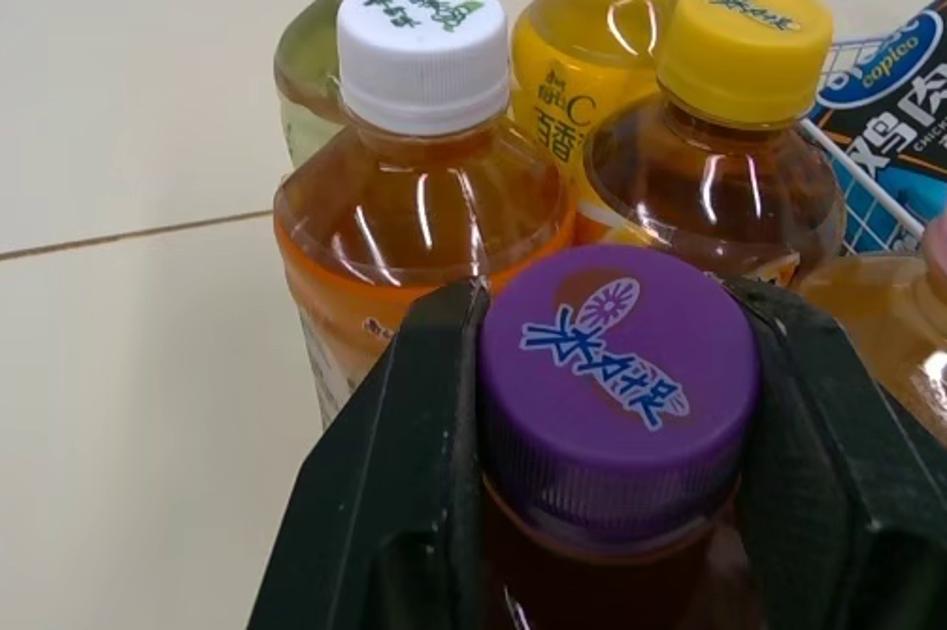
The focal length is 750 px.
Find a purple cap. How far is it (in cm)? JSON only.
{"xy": [619, 378], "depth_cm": 7.7}
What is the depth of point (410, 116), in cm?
12.5
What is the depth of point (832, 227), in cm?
15.3
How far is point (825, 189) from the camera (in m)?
0.153
